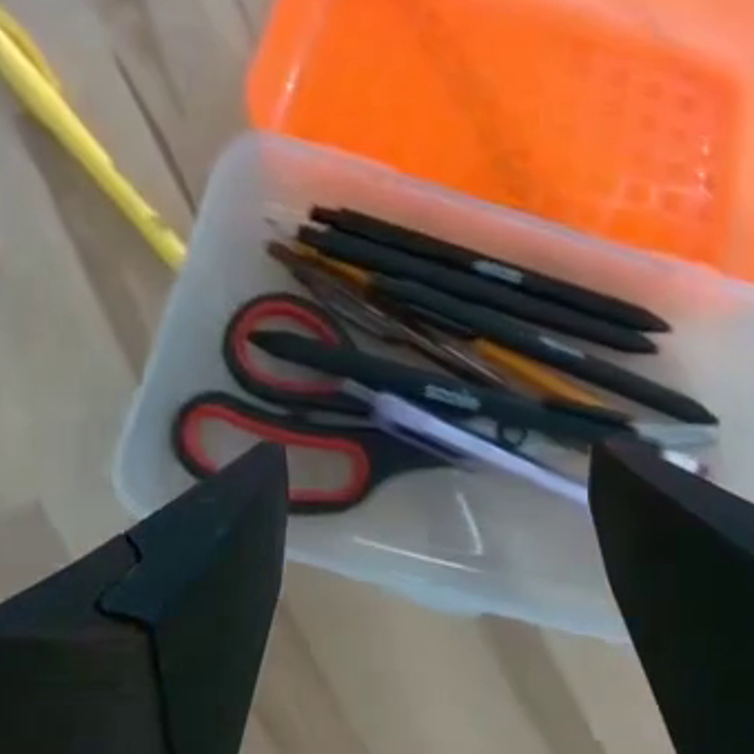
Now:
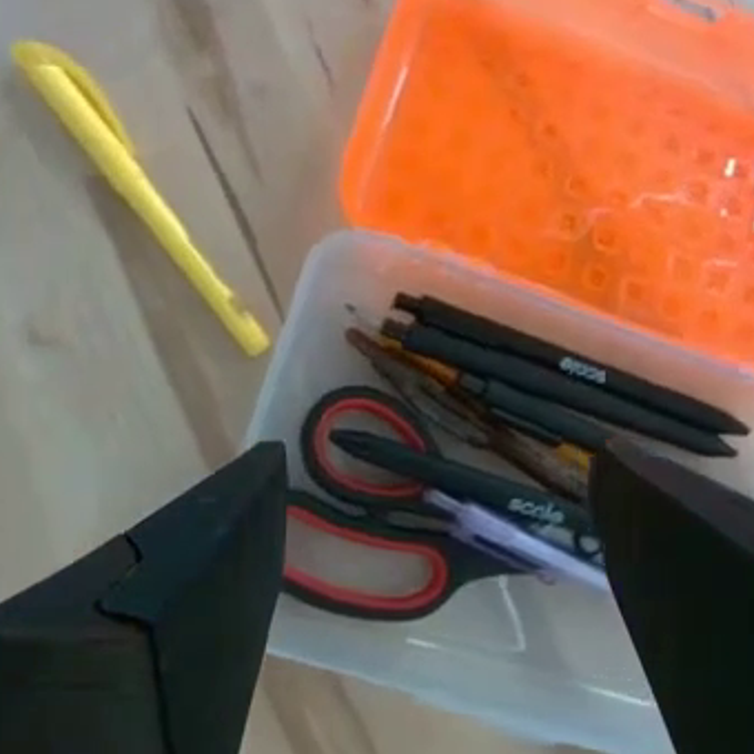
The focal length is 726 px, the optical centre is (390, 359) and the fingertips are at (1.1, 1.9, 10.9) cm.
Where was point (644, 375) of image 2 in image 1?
[560, 275]
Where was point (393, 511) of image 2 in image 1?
[315, 409]
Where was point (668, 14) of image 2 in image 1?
out of view
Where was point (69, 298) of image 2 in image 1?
out of view
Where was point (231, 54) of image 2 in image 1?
[153, 0]
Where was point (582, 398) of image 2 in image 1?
[497, 297]
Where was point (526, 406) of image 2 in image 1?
[440, 303]
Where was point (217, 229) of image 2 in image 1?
[141, 157]
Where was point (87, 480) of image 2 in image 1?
[15, 393]
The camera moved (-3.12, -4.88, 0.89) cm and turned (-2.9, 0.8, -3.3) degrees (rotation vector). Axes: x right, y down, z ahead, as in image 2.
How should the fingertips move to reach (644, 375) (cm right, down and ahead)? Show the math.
Same point in image 1: (560, 275)
Lens distortion: small
With the camera's turn undone = (560, 275) rotated by (2.9, -0.8, 3.3) degrees = (556, 248)
Shift in y = 248 - 375 = -127 px
Pixels from centre = 248 - 359 = -111 px
Depth = (focal length * move down - pixels from centre * move ahead) / shift = (726 * (-4.88) - (-111) * 0.89) / (-127) = (-3542.88 - (-98.79)) / (-127) = -3444.09 / (-127) = 27.1 cm
Right of the camera = (x - centre x) * depth / focal length = (644 - 390) * 27.1 / 726 = 9.5 cm
Down from the camera = (y - centre y) * depth / focal length = (375 - 359) * 27.1 / 726 = 0.6 cm
Offset = (right, down, depth) - fingertips = (9.5, 0.6, 27.1) - (1.1, 1.9, 10.9) = (8.4, -1.3, 16.2) cm
Is that point where the fingertips would close? no
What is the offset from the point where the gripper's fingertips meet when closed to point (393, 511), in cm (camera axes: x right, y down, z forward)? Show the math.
Same point in image 1: (315, 409)
Lens distortion: small
With the camera's turn undone = (315, 409) rotated by (2.9, -0.8, 3.3) degrees = (303, 368)
Shift in y = 368 - 511 = -143 px
Pixels from centre = 368 - 359 = 9 px
Depth = (focal length * move down - pixels from centre * move ahead) / shift = (726 * (-4.88) - 9 * 0.89) / (-143) = (-3542.88 - 8.01) / (-143) = -3550.89 / (-143) = 24.8 cm
Right of the camera = (x - centre x) * depth / focal length = (393 - 390) * 24.8 / 726 = 0.1 cm
Down from the camera = (y - centre y) * depth / focal length = (511 - 359) * 24.8 / 726 = 5.2 cm
Offset = (right, down, depth) - fingertips = (0.1, 5.2, 24.8) - (1.1, 1.9, 10.9) = (-1.0, 3.3, 13.9) cm
Is that point where the fingertips would close? no
